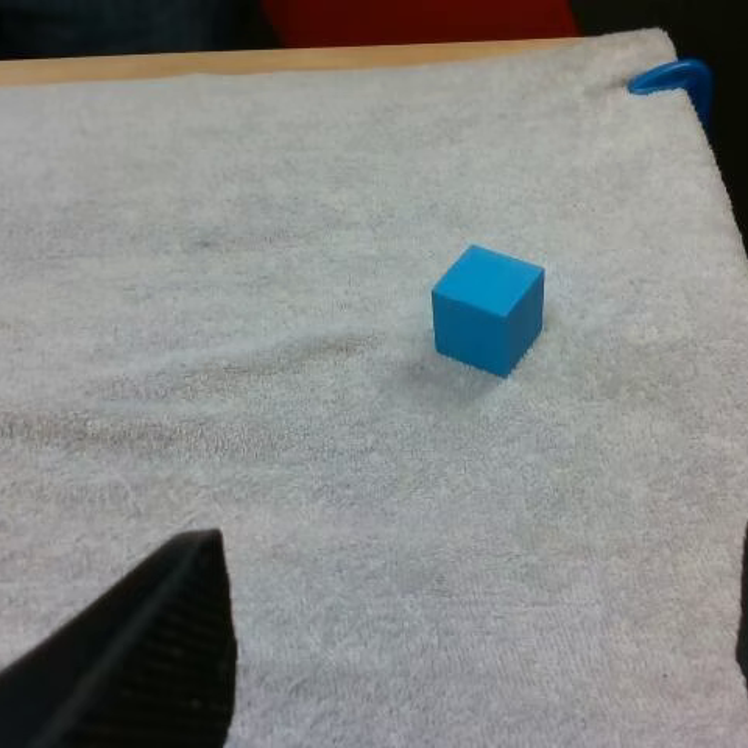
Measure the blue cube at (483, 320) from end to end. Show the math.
True span ≈ 5.4 cm
Opposite edges: (468, 364), (506, 255)
Span in the image = √((506 - 468)² + (364 - 255)²) = 115 px
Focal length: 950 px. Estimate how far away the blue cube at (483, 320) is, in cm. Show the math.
Distance from the camera = focal length · true span / span in the image = 950 · 5.4 / 115 = 44.6 cm
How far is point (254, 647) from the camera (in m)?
0.348
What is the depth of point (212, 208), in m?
0.544
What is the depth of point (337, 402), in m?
0.433
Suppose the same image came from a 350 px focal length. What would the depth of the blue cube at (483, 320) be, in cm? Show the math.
Distance from the camera = focal length · true span / span in the image = 350 · 5.4 / 115 = 16.4 cm
